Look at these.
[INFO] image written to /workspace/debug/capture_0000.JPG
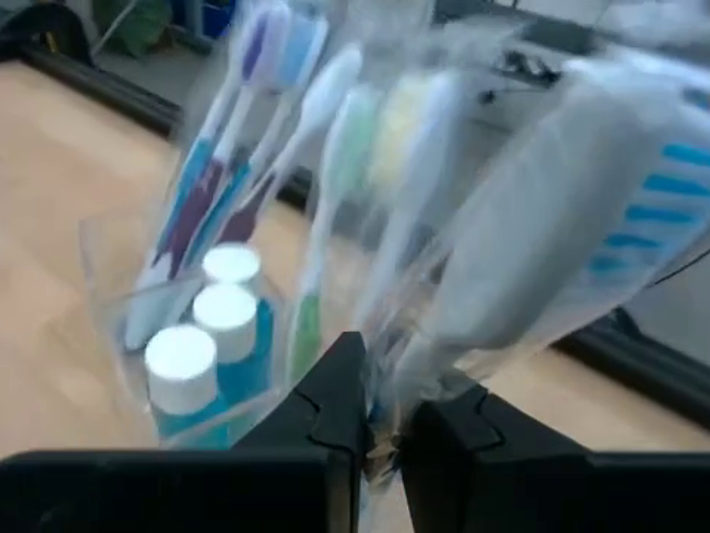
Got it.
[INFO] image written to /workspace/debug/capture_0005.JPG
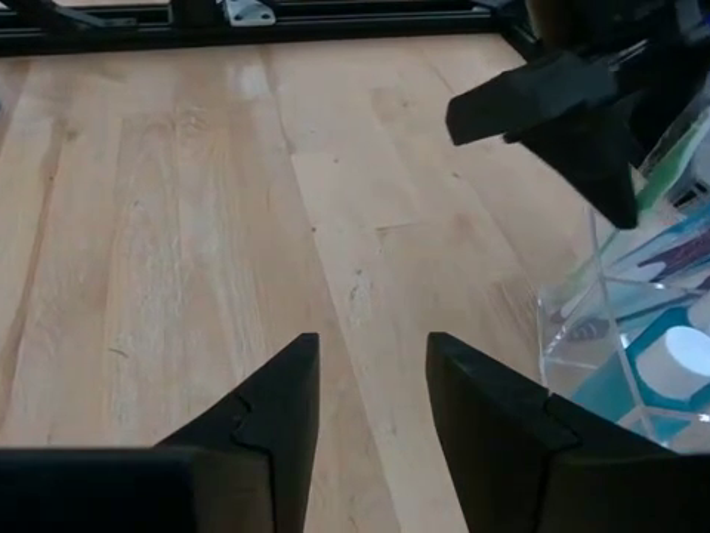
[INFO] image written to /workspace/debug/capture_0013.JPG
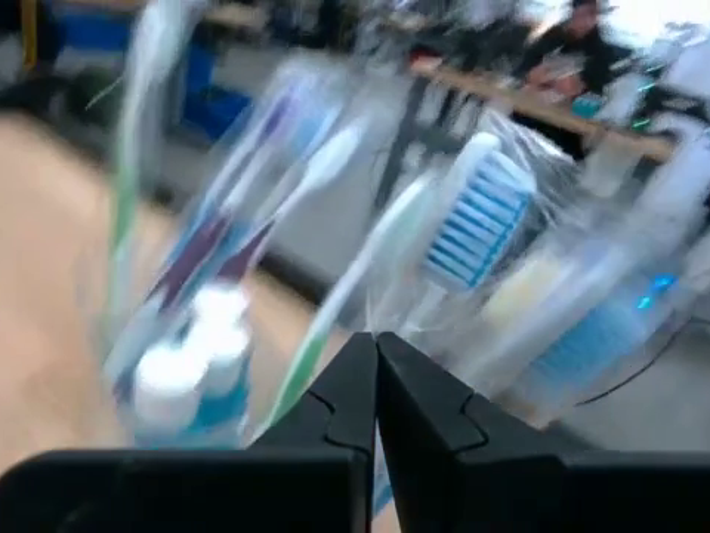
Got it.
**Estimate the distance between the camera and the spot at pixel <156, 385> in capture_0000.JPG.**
Roughly 15.2 cm.

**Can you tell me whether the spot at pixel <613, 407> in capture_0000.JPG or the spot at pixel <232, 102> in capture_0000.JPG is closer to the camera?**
The spot at pixel <232, 102> in capture_0000.JPG.

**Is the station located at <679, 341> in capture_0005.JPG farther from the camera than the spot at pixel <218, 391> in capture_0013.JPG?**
Yes.

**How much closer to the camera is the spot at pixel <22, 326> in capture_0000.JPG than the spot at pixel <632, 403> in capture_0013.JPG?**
164.8 cm.

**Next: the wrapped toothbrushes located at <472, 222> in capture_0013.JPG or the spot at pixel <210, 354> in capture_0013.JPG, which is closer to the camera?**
The wrapped toothbrushes located at <472, 222> in capture_0013.JPG.

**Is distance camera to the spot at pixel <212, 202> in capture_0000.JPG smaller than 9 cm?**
No.

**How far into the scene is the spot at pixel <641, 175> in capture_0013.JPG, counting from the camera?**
Roughly 228.5 cm.

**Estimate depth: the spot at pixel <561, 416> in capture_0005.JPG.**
Roughly 6.8 cm.

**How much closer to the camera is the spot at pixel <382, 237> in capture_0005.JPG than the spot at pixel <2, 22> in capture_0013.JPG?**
167.9 cm.

